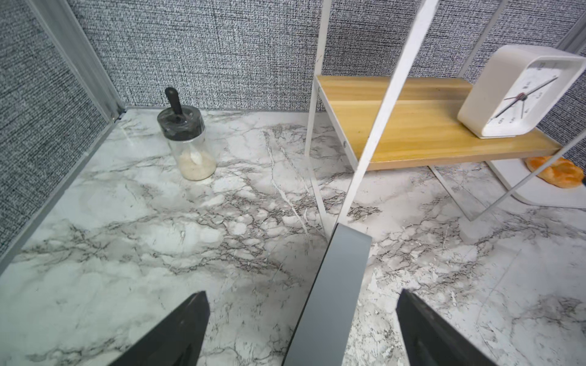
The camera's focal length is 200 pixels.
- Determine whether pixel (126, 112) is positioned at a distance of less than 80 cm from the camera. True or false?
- true
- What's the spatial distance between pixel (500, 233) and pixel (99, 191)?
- My estimate is 698 mm.
